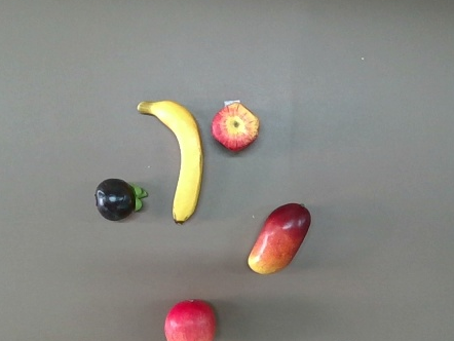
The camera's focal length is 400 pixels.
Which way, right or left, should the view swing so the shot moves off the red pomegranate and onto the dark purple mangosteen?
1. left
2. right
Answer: 1. left
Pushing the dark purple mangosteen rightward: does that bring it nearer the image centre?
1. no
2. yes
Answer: 2. yes
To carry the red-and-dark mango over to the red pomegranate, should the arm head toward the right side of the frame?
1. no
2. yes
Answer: 1. no
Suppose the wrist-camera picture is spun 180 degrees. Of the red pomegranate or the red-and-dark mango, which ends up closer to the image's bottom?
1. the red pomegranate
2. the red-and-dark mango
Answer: 2. the red-and-dark mango
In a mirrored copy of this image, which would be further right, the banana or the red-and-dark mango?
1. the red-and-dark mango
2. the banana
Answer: 2. the banana
